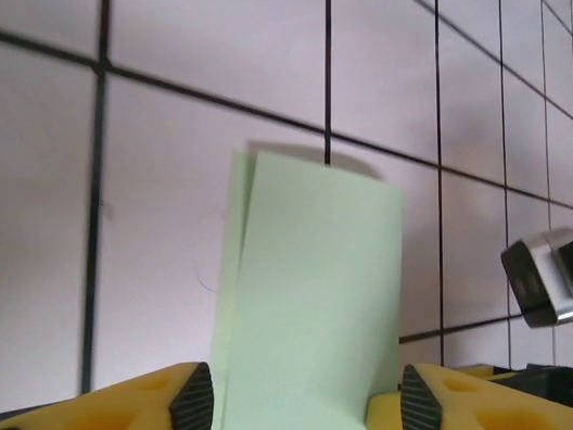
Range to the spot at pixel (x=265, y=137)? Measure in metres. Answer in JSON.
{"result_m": 0.174}

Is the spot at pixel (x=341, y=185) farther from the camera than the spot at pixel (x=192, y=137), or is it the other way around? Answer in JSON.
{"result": "spot at pixel (x=341, y=185)"}

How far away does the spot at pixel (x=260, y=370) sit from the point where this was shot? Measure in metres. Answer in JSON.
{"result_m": 0.164}

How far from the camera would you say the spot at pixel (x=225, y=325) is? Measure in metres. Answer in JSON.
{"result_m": 0.155}

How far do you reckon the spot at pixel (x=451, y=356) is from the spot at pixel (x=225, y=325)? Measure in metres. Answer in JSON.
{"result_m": 0.169}

